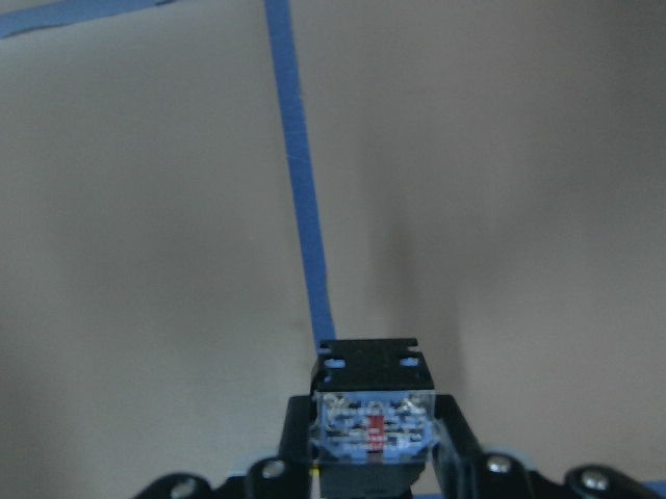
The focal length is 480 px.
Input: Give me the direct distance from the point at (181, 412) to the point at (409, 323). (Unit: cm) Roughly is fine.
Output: About 11 centimetres.
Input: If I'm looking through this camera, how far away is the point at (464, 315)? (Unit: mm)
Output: About 199 millimetres.
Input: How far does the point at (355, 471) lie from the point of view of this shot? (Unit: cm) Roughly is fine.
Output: About 14 centimetres.
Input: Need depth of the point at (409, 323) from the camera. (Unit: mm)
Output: About 202 millimetres.
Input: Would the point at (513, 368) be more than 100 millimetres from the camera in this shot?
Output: Yes.
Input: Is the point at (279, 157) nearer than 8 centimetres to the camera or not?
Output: No.
